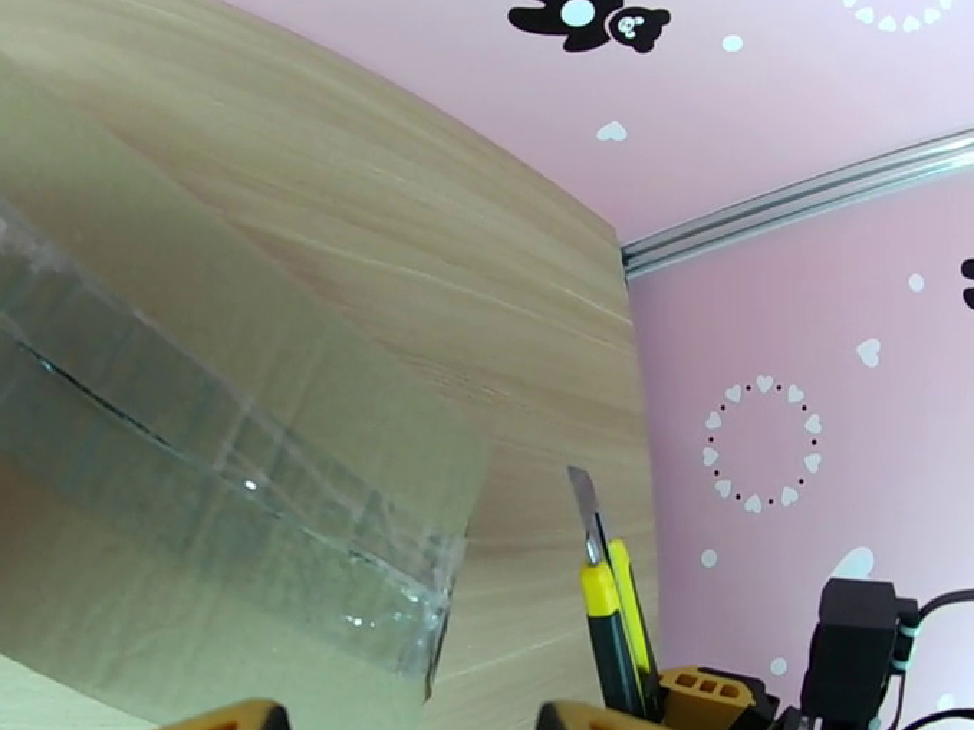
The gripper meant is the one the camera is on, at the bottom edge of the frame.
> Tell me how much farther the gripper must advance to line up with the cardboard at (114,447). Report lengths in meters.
Around 0.058 metres to go.
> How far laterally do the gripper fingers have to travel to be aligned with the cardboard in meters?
Just about 0.072 metres left.
